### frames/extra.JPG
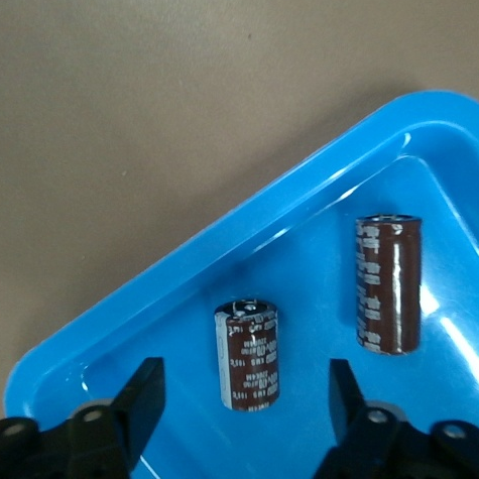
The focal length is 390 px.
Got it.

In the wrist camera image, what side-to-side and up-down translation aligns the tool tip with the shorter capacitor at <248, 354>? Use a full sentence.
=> Relative to where the gripper currently aims, the shorter capacitor at <248, 354> lies 0.000 m to the right and 0.010 m up.
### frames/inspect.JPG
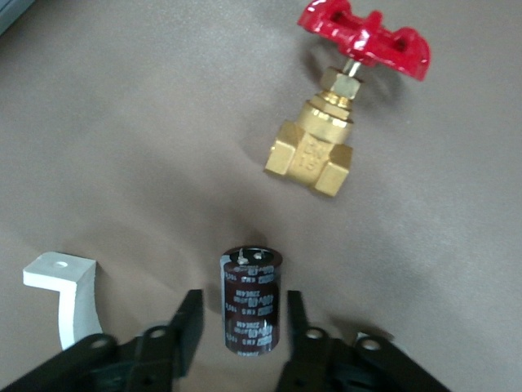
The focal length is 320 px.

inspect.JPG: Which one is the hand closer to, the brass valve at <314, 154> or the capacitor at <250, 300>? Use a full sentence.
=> Between the brass valve at <314, 154> and the capacitor at <250, 300>, the end effector is closest to the capacitor.
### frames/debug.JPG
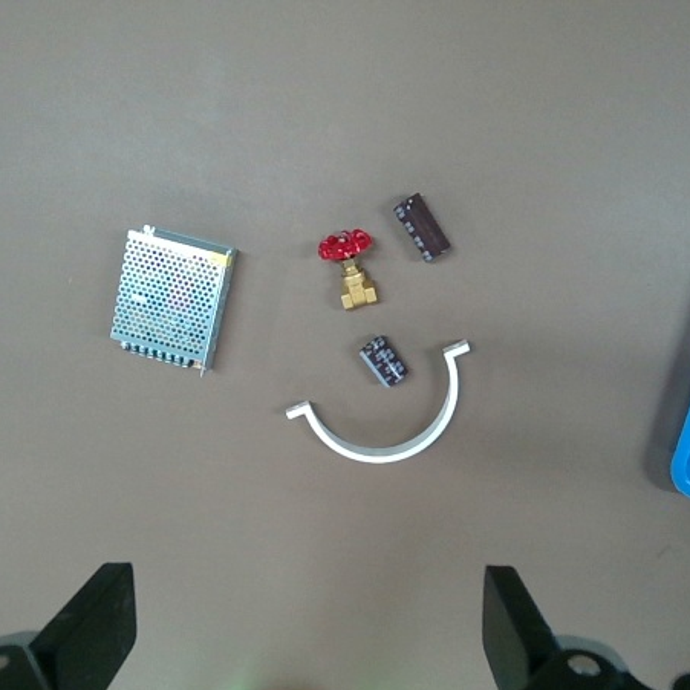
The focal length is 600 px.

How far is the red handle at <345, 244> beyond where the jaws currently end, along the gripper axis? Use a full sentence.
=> Counting only the direction the gripper points, the red handle at <345, 244> is ahead of the jaw tips by 0.412 m.
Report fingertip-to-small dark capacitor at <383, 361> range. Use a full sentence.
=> Distance from the claw tips to the small dark capacitor at <383, 361> is estimated at 0.443 m.
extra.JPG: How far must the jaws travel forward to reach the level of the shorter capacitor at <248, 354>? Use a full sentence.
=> The approach-axis offset between the TCP and the shorter capacitor at <248, 354> is 0.014 m.
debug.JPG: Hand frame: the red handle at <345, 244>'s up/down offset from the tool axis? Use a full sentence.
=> The TCP, moving up or down in the tool frame to center on the red handle at <345, 244>, needs to go 0.149 m up.
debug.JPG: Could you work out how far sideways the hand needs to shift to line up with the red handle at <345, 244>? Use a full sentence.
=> Lining my fingers up with the red handle at <345, 244> takes a sideways move of 0.009 m to the right.
